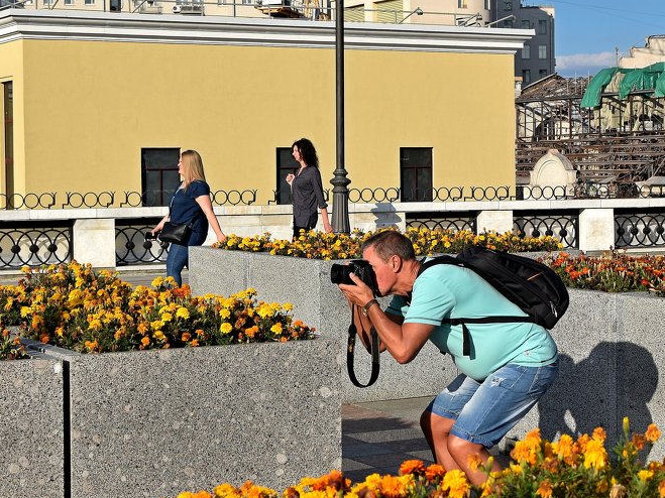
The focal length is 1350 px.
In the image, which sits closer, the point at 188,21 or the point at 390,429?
the point at 390,429

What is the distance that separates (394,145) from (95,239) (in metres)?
13.0

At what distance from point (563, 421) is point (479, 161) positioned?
2641cm

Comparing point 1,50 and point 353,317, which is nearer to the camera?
point 353,317

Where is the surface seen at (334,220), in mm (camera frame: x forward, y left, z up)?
(21050, -32, 448)

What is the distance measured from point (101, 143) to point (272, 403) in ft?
81.3

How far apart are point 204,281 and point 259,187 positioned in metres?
18.8

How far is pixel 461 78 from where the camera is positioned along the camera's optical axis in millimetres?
34502

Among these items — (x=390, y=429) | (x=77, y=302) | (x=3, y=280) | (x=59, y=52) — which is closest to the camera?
(x=77, y=302)

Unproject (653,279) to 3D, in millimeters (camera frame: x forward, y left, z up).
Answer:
(8673, -2067, -199)

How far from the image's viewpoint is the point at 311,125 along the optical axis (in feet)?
108

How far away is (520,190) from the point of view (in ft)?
215

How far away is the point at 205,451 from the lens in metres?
5.97

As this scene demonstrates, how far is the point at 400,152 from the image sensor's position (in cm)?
3394

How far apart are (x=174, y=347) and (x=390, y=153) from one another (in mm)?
27854

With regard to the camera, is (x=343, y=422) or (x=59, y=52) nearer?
(x=343, y=422)

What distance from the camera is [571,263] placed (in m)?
9.42

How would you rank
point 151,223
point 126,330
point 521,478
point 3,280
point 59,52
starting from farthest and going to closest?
1. point 59,52
2. point 151,223
3. point 3,280
4. point 126,330
5. point 521,478

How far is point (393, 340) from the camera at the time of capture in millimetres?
6047

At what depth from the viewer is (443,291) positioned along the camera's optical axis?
616 centimetres

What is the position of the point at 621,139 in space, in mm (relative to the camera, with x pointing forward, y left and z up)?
(77422, -16627, 6304)

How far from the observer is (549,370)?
6.21 metres

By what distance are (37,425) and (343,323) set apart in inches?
227
